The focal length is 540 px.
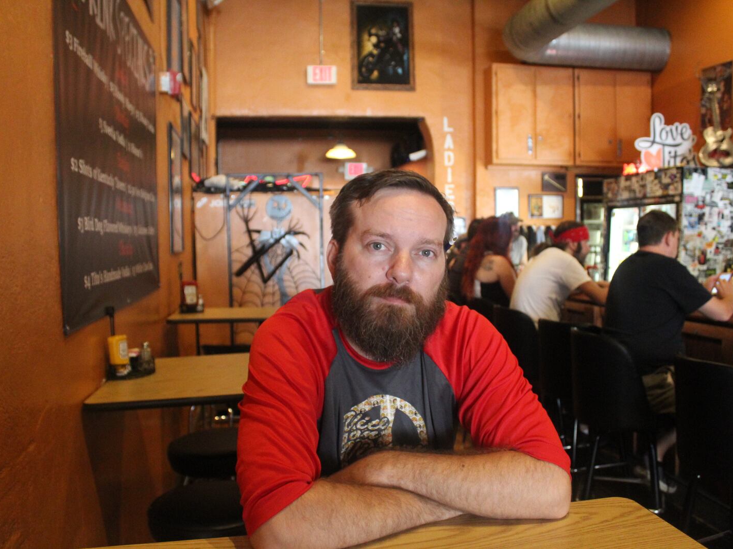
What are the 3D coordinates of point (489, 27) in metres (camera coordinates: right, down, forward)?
(1.56, -3.14, 6.76)

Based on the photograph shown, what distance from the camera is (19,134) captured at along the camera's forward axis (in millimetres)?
1248

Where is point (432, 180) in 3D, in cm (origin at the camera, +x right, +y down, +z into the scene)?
(82, -117, 666)

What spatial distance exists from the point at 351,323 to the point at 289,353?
0.15 meters

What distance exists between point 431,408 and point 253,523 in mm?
476

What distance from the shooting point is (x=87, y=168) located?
1.69 metres

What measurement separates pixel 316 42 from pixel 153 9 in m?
3.91

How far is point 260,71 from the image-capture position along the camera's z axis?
6.38 metres

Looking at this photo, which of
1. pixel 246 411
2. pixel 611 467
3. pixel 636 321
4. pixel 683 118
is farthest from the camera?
pixel 683 118

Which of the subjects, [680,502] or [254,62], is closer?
[680,502]

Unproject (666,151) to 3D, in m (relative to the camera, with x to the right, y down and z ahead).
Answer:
(3.00, -1.24, 5.31)

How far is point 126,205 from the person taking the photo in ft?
7.03

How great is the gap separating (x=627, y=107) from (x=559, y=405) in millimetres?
5119

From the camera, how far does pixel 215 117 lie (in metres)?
6.38

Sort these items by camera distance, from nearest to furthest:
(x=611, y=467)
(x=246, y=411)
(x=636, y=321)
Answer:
(x=246, y=411)
(x=636, y=321)
(x=611, y=467)

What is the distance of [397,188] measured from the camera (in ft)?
3.99

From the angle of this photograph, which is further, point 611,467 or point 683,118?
point 683,118

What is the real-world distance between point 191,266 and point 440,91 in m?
3.89

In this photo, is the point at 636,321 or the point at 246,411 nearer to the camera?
the point at 246,411

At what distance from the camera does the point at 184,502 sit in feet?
4.87

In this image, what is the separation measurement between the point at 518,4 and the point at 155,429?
6.60 metres

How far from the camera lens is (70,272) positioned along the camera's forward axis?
1545 millimetres

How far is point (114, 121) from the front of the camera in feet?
6.48
